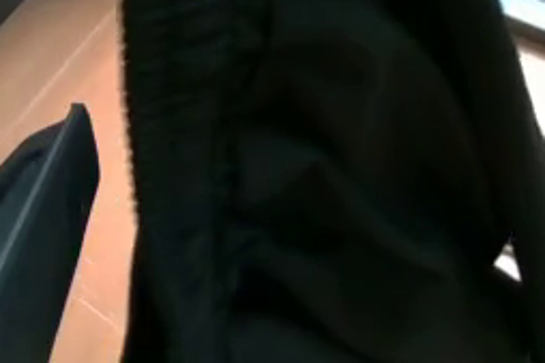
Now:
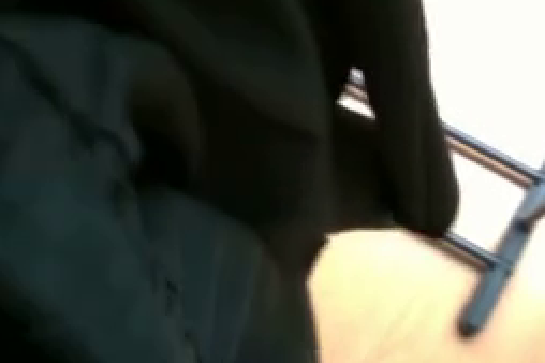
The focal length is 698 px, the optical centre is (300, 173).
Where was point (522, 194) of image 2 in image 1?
out of view
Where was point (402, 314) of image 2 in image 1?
out of view
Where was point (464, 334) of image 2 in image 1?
out of view
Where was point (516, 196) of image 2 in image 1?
out of view
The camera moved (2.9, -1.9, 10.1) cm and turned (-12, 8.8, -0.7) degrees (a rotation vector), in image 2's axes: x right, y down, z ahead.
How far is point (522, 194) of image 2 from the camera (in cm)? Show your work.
In image 1: out of view, so can't triangulate
Depth ≈ 114.5 cm
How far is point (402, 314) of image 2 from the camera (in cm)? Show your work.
In image 1: out of view, so can't triangulate
Depth ≈ 111.4 cm
